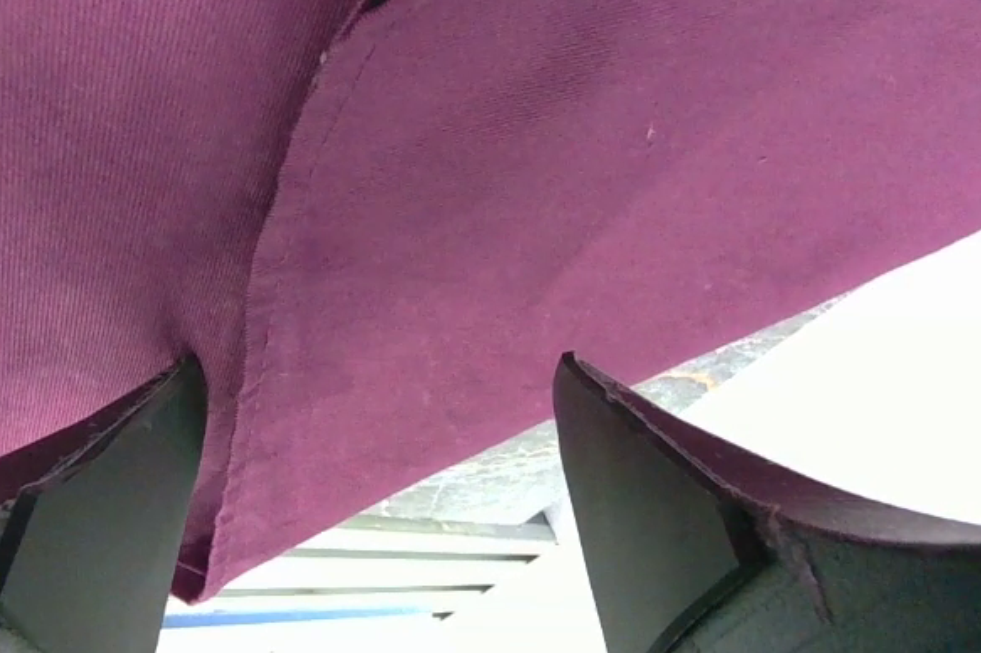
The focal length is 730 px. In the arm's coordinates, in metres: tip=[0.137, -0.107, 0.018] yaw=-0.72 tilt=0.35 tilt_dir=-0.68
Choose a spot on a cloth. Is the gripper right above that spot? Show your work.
Cloth: pixel (376, 142)
Where the gripper would land: (362, 339)
Offset right in the image ≈ 0.004 m
Offset up in the image ≈ 0.050 m
Image right, in the arm's axes = (cos(yaw), sin(yaw)) = (cos(-0.72), sin(-0.72)) = (0.752, -0.659)
Image up, in the arm's axes = (-sin(yaw), cos(yaw)) = (0.659, 0.752)
Move = offset right * image right + offset up * image up = 0.004 * (0.752, -0.659) + 0.050 * (0.659, 0.752) = (0.036, 0.035) m
Goal = tip + move = (0.137, -0.107) + (0.036, 0.035) = (0.173, -0.072) m
Distance to move = sqrt(0.036^2 + 0.035^2) = 0.050 m
Lined up (within 0.02 m)? 0.050 >= 0.02, so no
